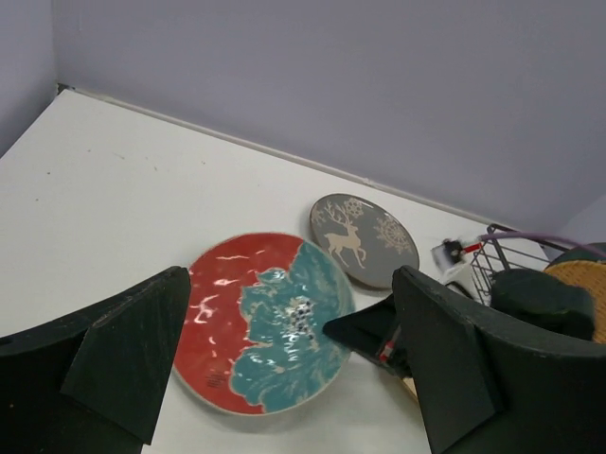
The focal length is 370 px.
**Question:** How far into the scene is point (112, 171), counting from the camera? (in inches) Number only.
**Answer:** 21.1

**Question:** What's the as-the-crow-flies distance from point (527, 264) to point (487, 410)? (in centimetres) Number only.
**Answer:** 90.4

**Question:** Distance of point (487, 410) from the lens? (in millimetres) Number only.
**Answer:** 76

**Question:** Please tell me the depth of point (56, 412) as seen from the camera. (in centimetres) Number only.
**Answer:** 7.1

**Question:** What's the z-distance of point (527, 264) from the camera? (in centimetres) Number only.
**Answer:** 84.6

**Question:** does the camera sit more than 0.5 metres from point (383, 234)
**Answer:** yes

